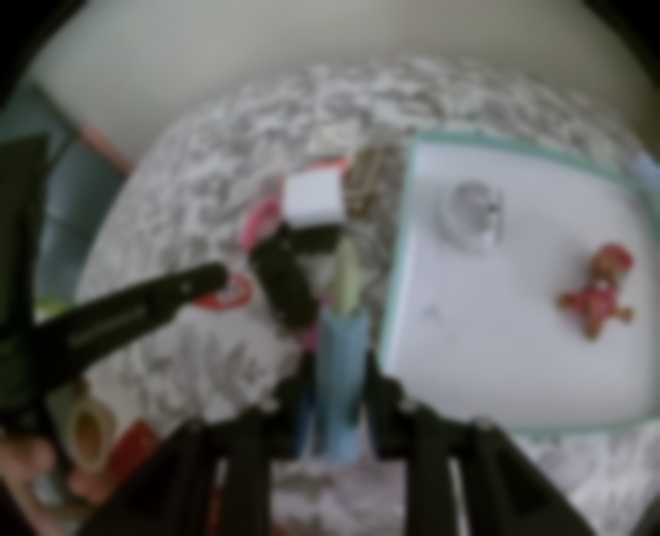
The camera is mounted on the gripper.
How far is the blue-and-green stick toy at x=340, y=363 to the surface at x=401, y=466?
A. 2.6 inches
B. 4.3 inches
B.
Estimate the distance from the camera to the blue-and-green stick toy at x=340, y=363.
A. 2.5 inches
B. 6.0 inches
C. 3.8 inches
C.
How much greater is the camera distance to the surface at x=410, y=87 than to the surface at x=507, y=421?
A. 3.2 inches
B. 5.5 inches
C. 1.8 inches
B.
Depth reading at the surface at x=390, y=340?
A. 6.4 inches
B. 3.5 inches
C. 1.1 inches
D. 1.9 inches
A.
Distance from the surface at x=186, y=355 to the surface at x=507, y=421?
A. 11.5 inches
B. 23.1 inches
A.
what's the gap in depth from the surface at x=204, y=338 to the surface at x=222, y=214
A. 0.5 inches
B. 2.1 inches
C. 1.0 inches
B.
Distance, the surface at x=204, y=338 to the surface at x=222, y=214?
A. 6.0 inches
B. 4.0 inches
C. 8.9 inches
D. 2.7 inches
A.
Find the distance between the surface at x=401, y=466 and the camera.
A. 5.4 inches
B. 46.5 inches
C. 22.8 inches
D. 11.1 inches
A.
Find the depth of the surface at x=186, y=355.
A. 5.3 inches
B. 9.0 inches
B.
